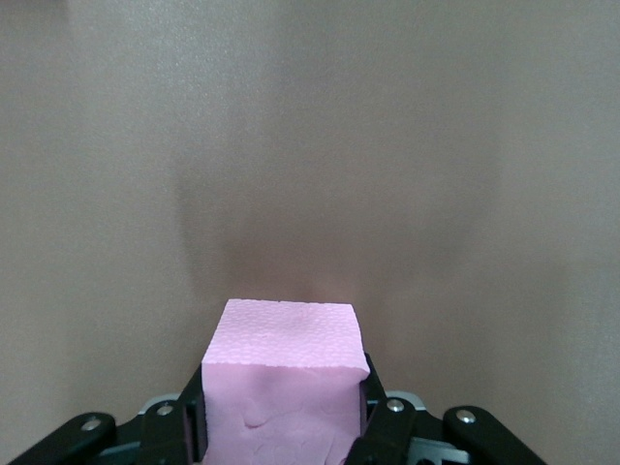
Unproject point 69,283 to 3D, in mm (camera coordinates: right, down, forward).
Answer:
(-112, 23, 171)

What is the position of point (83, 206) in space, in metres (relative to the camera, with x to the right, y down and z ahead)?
(-0.101, -0.012, 0.165)

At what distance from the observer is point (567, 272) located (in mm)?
190

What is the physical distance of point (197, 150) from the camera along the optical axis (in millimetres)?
164

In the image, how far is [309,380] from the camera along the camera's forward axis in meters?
0.118

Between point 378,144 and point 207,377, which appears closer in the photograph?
point 207,377

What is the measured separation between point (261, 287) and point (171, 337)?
50 mm

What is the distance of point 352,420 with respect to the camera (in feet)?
0.400

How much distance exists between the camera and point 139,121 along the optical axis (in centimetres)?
15.9

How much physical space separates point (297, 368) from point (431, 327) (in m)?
0.098

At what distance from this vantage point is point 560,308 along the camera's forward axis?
0.194 meters

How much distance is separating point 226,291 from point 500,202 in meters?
0.138

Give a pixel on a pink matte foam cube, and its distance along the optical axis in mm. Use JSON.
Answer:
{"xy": [283, 372], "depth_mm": 117}

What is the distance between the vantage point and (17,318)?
17.2 centimetres

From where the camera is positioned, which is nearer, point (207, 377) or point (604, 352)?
point (207, 377)

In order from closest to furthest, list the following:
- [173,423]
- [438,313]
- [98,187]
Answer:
[173,423], [98,187], [438,313]

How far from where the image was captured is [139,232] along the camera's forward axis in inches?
6.66

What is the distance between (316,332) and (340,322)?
0.056ft
